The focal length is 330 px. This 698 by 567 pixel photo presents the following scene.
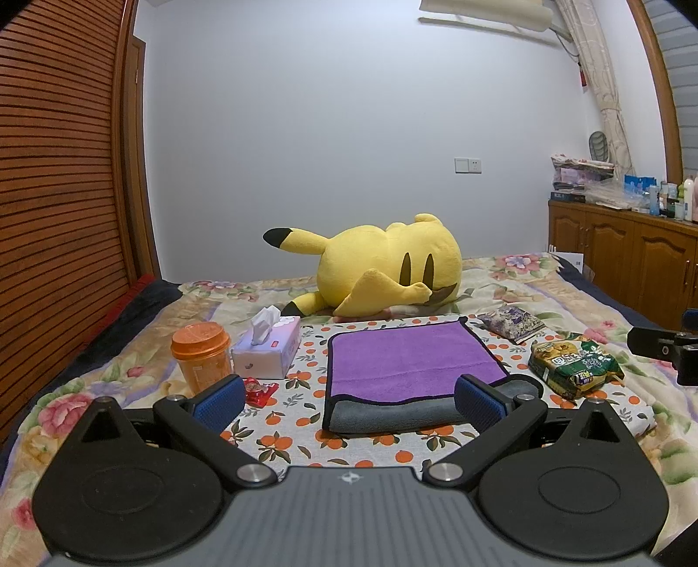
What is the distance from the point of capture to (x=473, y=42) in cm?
146.8

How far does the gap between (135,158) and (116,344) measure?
1.536 m

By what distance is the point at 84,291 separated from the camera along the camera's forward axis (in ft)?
2.081

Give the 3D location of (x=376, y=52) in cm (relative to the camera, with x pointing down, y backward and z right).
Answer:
(-148.5, -151.2, 14.7)

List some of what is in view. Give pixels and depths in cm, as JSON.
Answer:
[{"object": "purple snack bag", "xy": [513, 322], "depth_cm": 61.5}, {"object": "tissue box", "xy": [268, 347], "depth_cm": 52.7}, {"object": "wooden cabinet", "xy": [624, 252], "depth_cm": 116.5}, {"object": "red wrapper", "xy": [260, 391], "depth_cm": 48.0}, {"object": "orange-lidded cup", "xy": [201, 358], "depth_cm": 36.9}, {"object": "orange-print cloth", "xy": [306, 436], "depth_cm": 39.4}]

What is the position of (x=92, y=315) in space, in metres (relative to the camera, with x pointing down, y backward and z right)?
(0.037, -0.662, -0.692)

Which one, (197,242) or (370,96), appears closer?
(370,96)

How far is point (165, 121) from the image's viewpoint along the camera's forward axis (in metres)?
1.576

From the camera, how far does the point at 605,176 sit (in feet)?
4.708

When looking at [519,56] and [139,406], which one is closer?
[139,406]

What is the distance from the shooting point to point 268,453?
1.192 feet

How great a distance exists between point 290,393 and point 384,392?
0.149 meters

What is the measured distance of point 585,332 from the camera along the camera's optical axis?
0.618m

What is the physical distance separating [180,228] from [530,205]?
225.5cm

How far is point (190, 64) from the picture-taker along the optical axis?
145.6 cm

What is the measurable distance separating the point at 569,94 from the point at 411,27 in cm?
118.7

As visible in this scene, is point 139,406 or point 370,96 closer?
point 139,406

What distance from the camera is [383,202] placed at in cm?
182.0
